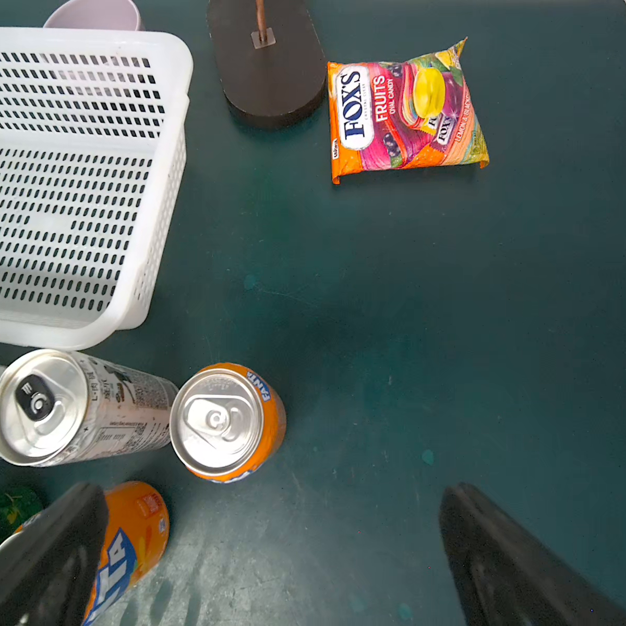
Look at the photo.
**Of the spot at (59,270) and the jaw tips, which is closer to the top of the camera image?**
The spot at (59,270).

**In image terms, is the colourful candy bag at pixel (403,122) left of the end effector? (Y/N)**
N.

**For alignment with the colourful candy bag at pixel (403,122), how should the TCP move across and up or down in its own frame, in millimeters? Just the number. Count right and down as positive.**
[136, -84]

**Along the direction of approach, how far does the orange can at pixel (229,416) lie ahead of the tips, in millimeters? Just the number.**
95

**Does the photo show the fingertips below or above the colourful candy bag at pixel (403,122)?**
Below.

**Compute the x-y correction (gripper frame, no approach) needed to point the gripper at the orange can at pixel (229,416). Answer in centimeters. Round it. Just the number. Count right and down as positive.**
[-2, 6]

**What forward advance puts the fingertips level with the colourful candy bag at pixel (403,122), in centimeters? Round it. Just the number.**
33

